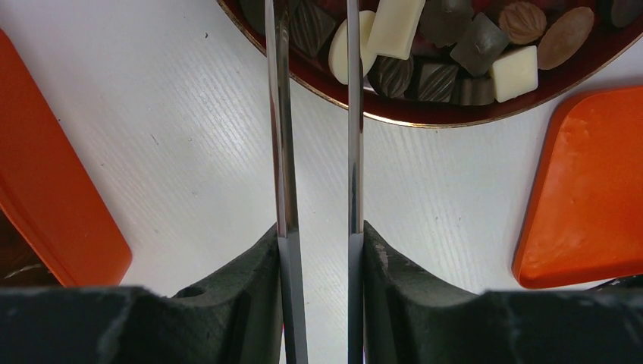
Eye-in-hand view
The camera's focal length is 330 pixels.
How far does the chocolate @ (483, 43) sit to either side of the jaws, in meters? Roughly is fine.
Probably 0.09 meters right.

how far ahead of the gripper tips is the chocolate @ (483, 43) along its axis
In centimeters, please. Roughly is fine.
Estimated 10 centimeters.

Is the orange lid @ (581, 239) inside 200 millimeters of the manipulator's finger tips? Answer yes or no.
no

